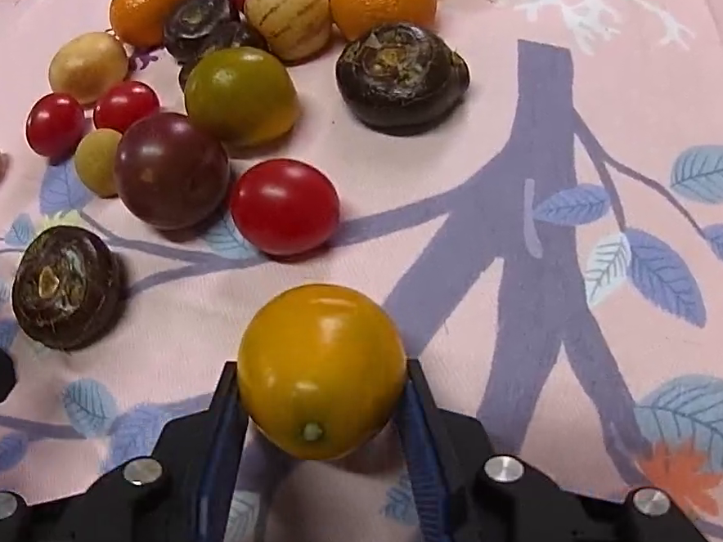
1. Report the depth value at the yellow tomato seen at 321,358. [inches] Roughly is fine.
4 inches.
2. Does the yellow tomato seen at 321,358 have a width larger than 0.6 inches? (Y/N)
Y.
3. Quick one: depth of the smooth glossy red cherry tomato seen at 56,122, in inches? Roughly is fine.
8 inches.
